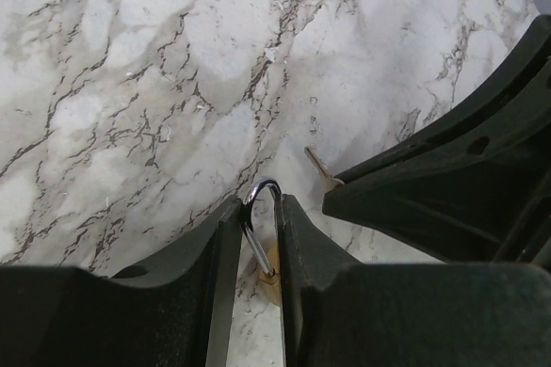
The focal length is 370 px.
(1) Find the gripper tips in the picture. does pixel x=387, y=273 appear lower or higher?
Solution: Lower
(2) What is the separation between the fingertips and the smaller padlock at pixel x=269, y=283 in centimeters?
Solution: About 4.8 centimetres
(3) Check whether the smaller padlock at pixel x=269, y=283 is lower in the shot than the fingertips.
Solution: Yes
